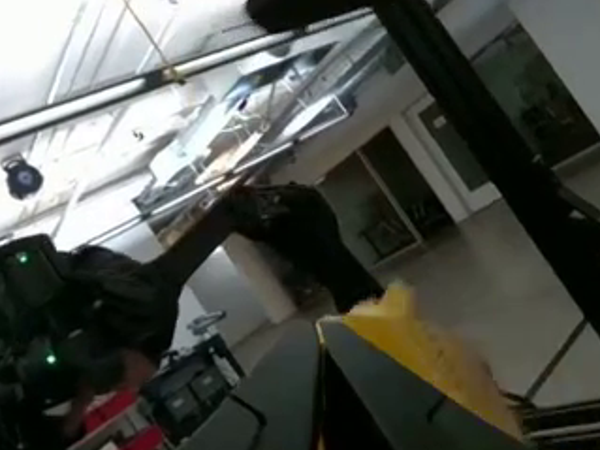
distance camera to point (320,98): 5503 mm
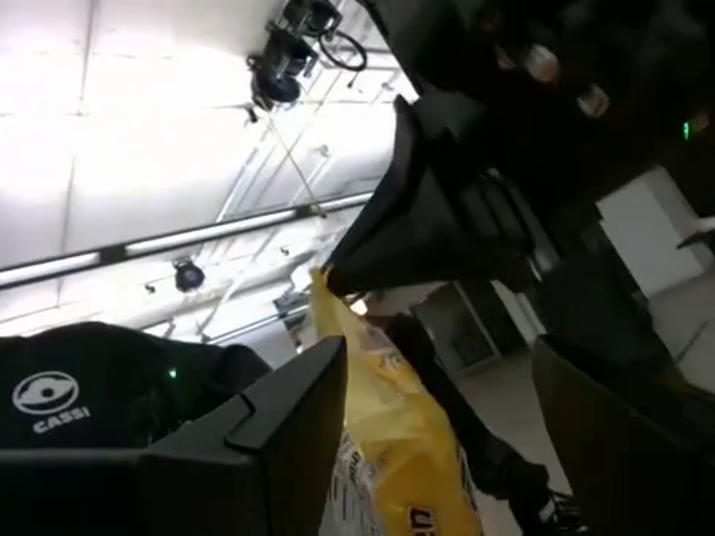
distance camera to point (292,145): 3749 mm
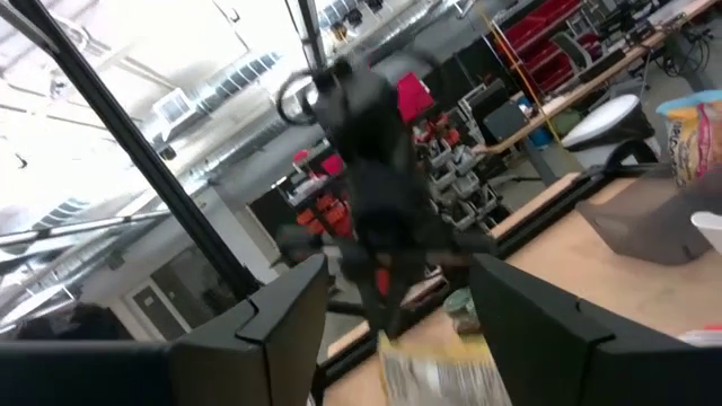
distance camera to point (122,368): 35 mm
